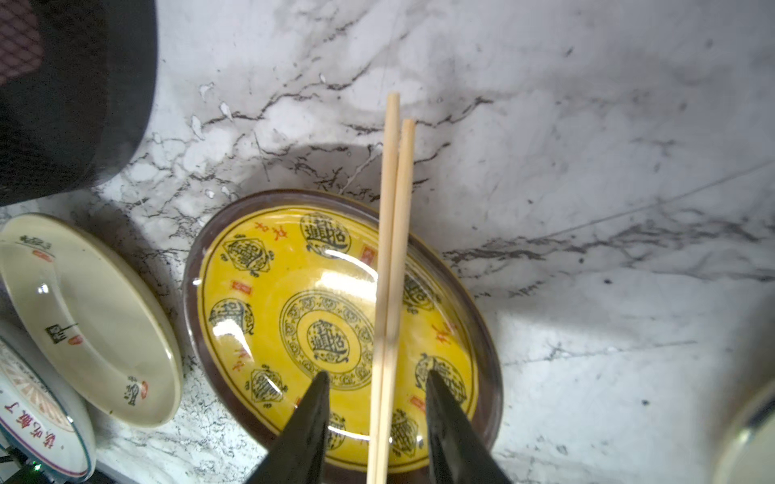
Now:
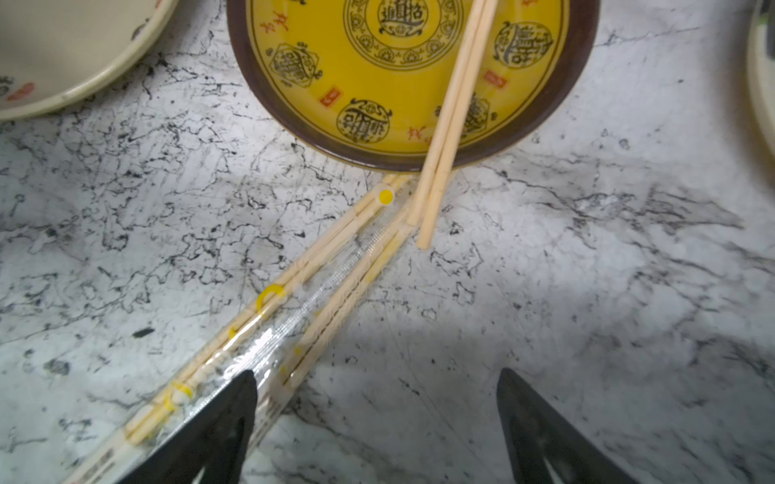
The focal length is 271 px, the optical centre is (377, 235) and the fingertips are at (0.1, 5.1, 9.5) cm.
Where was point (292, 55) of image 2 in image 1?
[262, 377]
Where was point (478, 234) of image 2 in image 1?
out of view
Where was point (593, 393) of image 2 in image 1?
out of view
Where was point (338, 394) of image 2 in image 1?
out of view
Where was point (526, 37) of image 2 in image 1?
[445, 374]
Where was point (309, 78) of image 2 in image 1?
[280, 392]
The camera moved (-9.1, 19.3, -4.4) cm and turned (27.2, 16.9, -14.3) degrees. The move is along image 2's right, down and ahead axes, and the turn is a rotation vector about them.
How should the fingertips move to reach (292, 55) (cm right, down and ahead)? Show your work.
In image 1: (262, 377)
Lens distortion: small
Without the rotation = (262, 377) rotated by (-27.2, -16.9, 14.3) degrees = (-62, 630)
Shift in y = 630 − 55 = 575 px
Pixels from centre = 630 − 235 = 395 px
Depth = (focal length × move down − pixels from centre × move ahead) / shift = (271 × 19.3 − 395 × (-4.4)) / 575 = (5230.3 − (-1738)) / 575 = 6968.3 / 575 = 12.1 cm
Right of the camera ≈ -3.8 cm
Down from the camera ≈ -7.5 cm
Offset = (right, down, depth) − fingertips = (-3.8, -7.5, 12.1) − (0.1, 5.1, 9.5) = (-3.9, -12.6, 2.6) cm
Between the fingers? no
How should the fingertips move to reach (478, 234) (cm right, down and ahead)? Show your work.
In image 1: out of view, so can't triangulate
Estimated depth ≈ 11.8 cm
Right of the camera = (x − centre x) × depth / focal length = (478 − 377) × 11.8 / 271 = 4.4 cm
Down from the camera = (y − centre y) × depth / focal length = (234 − 235) × 11.8 / 271 = 0.0 cm
Offset = (right, down, depth) − fingertips = (4.4, 0.0, 11.8) − (0.1, 5.1, 9.5) = (4.3, -5.1, 2.3) cm
Between the fingers? no
